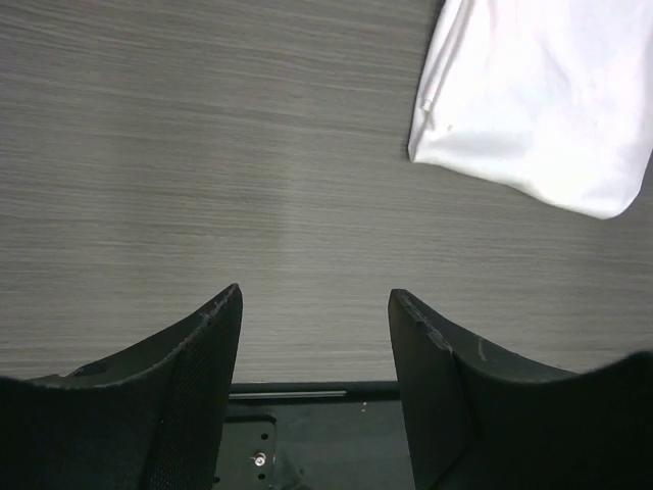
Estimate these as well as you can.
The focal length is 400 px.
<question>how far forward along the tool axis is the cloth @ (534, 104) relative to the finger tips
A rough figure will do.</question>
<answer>246 mm.</answer>
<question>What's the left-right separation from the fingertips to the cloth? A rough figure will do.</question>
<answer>192 mm right.</answer>
